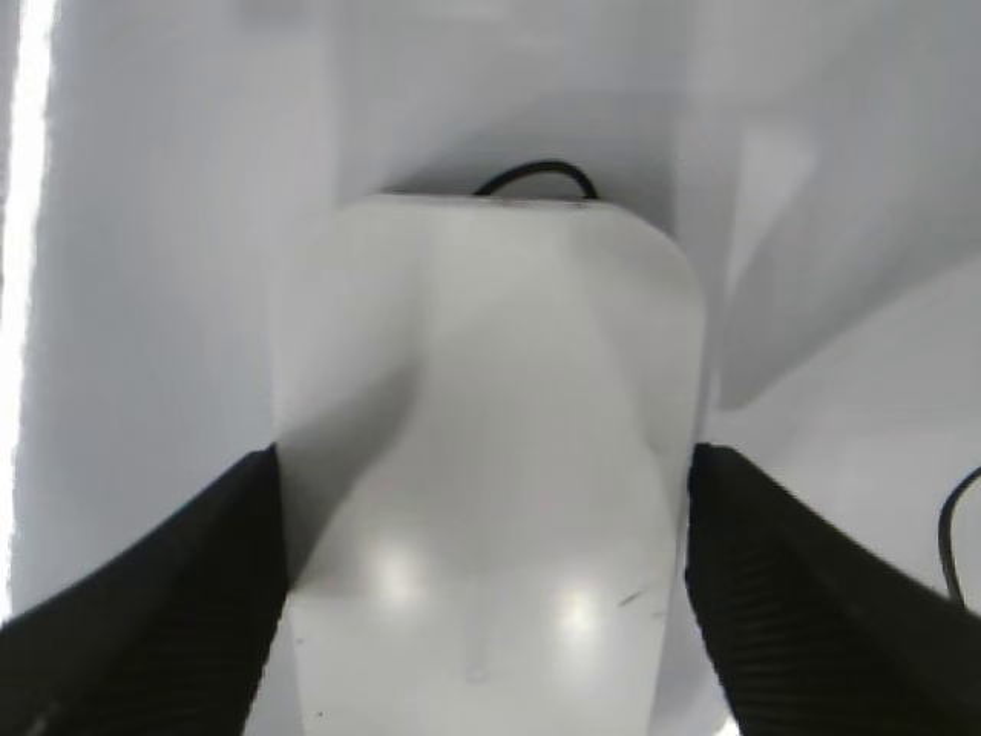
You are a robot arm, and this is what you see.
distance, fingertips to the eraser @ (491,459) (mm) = 13
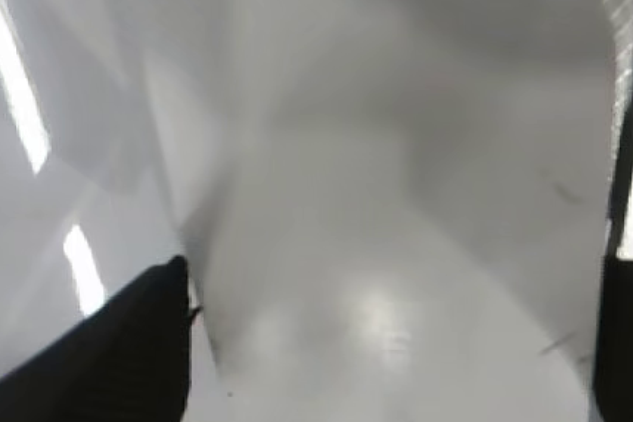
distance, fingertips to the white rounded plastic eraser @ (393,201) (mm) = 23
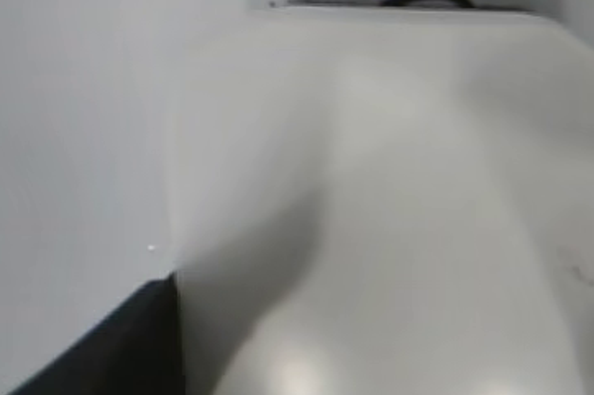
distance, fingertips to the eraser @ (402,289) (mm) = 15
